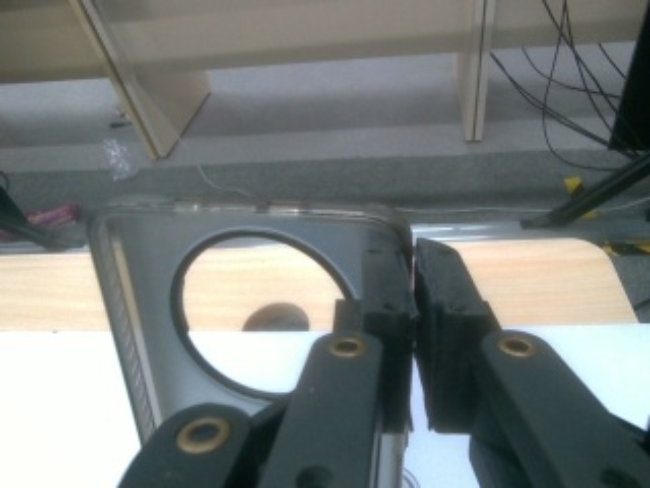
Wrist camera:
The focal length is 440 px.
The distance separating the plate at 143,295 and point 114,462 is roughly 0.5 feet.
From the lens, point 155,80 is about 5.5 feet away.
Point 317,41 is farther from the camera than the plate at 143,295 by 4.2 feet.
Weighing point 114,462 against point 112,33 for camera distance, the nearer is point 114,462.
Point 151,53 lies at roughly 4.9 feet from the camera.
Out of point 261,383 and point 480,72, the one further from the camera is point 480,72.
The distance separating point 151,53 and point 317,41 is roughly 1.8 feet.
